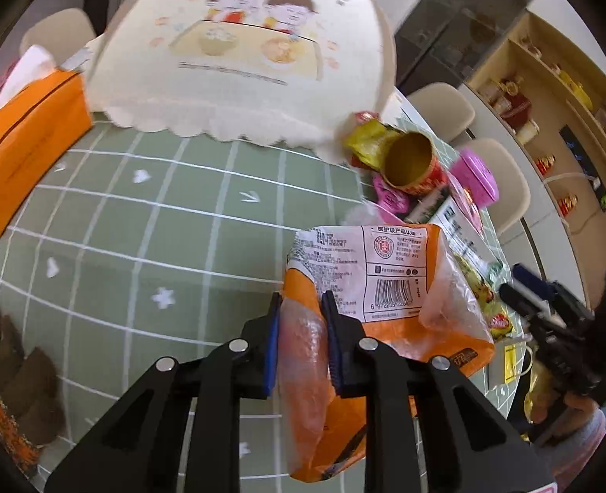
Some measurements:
the gold paper cup @ column 410, row 162 depth:
9.2in.
depth at the spot at column 206, row 247:
6.1in.
proximity winner the spot at column 233, row 45 vs the spot at column 456, row 321:
The spot at column 456, row 321.
